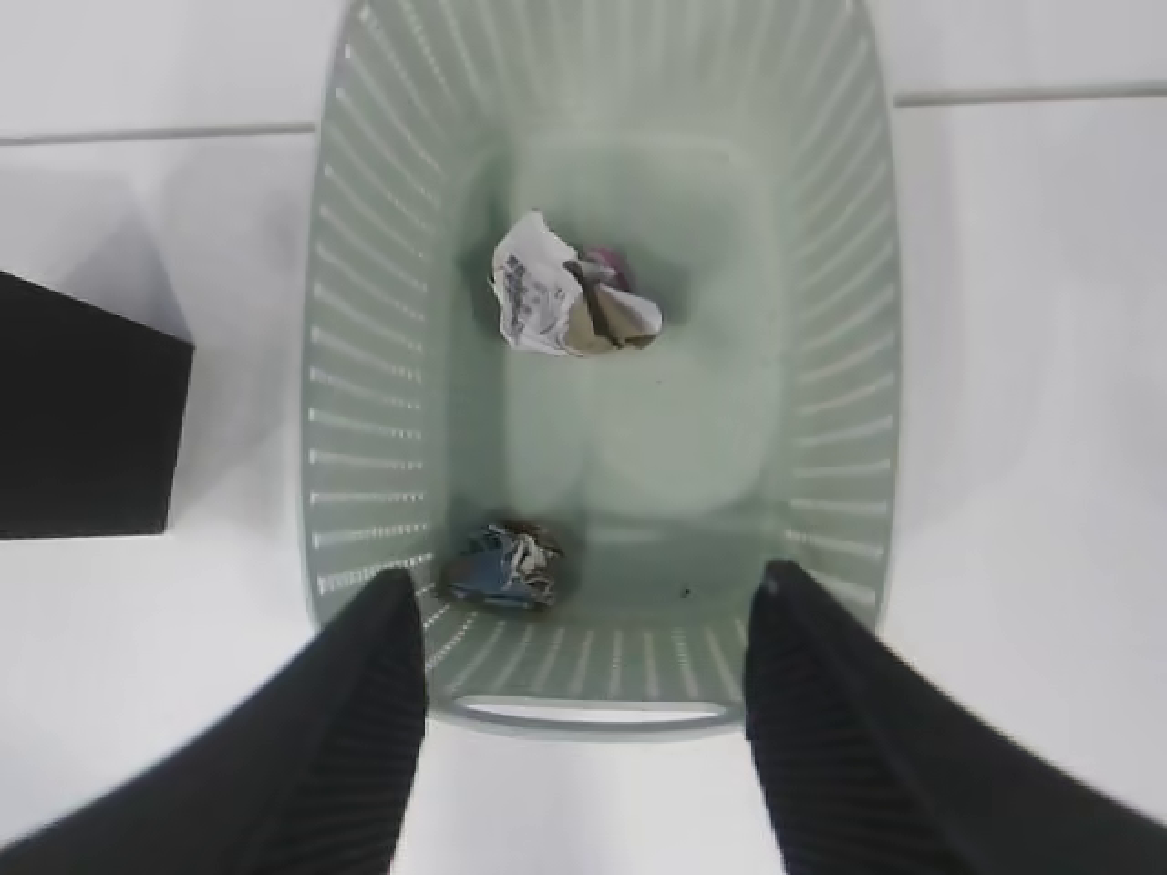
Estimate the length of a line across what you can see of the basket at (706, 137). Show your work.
Actual size ≈ 15.9 cm
Opposite edges: (303, 369), (898, 369)
Size in the image = 898 - 303 = 595 px
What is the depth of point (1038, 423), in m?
0.32
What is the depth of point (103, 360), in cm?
28.2
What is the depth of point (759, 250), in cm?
32.6
